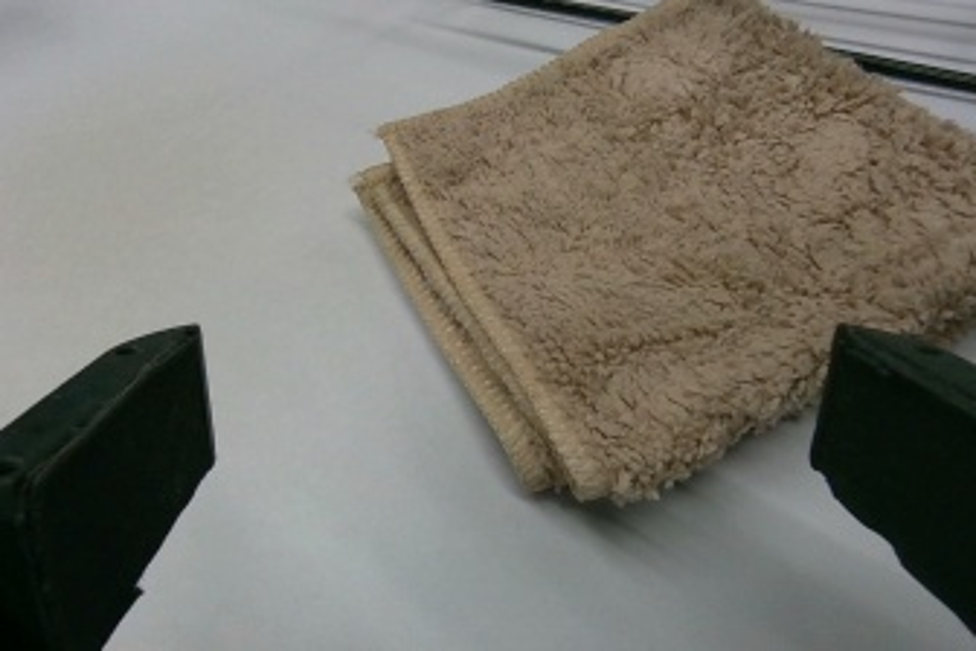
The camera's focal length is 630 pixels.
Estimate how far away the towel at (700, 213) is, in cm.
15.9
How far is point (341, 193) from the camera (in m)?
0.213
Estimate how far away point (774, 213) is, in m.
0.150
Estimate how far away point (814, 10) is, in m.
0.216
